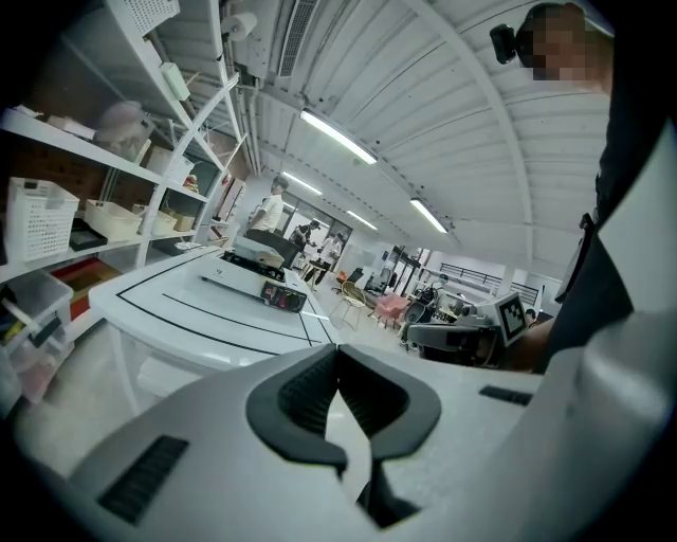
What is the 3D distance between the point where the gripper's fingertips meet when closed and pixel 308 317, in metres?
0.444

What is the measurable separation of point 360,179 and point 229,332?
12.882ft

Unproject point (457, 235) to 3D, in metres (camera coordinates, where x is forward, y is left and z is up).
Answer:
(3.442, -2.983, 0.830)

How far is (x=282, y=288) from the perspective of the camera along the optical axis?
466 mm

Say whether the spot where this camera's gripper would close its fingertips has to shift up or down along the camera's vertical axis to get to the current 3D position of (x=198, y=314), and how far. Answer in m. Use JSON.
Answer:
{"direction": "down", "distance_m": 0.043}

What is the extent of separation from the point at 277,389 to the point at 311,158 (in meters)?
4.308

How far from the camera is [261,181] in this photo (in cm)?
459.0

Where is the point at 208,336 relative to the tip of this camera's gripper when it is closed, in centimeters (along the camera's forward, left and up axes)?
(12.4, 24.8, -7.2)

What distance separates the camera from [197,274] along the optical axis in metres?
0.388

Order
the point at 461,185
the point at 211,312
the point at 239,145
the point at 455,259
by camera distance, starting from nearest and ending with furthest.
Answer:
the point at 211,312, the point at 239,145, the point at 461,185, the point at 455,259

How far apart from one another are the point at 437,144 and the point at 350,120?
1269mm

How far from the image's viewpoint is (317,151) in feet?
9.877

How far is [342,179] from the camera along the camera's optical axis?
3812 mm

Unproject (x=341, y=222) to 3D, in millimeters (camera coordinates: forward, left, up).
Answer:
(4823, -68, 1413)

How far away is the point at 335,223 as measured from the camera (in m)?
4.797

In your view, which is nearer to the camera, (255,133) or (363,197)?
(255,133)

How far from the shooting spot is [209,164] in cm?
147.4

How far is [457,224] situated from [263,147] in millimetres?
5035

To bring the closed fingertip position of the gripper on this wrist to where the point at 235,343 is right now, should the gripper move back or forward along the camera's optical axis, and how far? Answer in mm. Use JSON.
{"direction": "forward", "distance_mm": 148}

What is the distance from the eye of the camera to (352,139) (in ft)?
5.870

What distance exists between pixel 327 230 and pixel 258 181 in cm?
287.0

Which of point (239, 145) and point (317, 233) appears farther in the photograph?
point (317, 233)

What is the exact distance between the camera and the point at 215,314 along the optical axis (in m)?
0.294

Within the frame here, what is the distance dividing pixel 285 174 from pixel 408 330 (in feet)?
17.395

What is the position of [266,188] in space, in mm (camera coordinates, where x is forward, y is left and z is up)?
(4638, 2378, 2599)

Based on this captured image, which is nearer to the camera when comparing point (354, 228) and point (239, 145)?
point (239, 145)

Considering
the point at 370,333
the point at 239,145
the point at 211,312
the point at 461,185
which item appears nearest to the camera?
the point at 211,312
